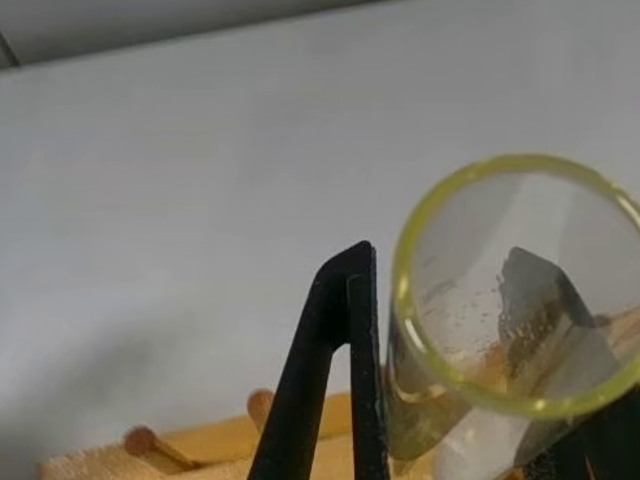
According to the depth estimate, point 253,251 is 297 millimetres from the camera.
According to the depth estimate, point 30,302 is 293 millimetres from the camera.
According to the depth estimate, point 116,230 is 303 millimetres from the camera.
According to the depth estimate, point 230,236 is 300 millimetres from the camera.
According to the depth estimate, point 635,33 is 328 millimetres from the camera.
